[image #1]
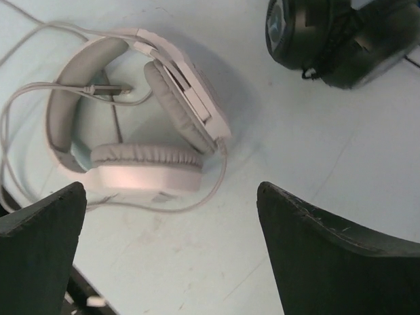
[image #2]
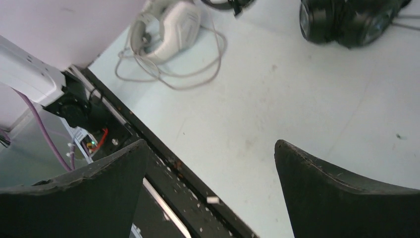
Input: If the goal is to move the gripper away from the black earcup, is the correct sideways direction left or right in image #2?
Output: left
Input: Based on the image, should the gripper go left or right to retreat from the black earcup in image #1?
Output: left
